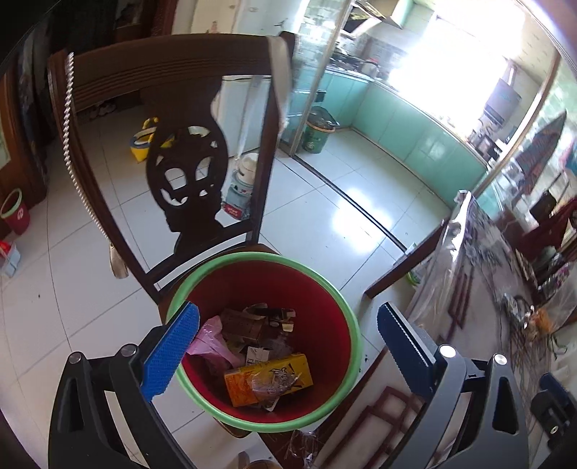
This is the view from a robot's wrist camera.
- Is the green kitchen bin seen at <317, 134> nearer to the point the photo was taken from than the orange box seen at <245, 382>? Reply YES or NO.
- NO
- Which is farther away in this picture, the pink wrapper seen at <213, 343> or the surface at <380, 155>?
- the surface at <380, 155>
- Depth reading at the surface at <202, 242>, in centimeters?
- roughly 48.3 cm
- Depth of the surface at <292, 353> from the viewer, in centimeters?
- roughly 38.2 cm
- Which one is closer up, the surface at <127, 151> or the surface at <275, 64>?
- the surface at <275, 64>
- Which is the far one, the surface at <130, 242> or the surface at <177, 263>?
- the surface at <130, 242>
- Report the point-to-point distance between the surface at <275, 64> and the pink wrapper seen at <213, 343>. In centimeters, please.
- roughly 46.5 cm
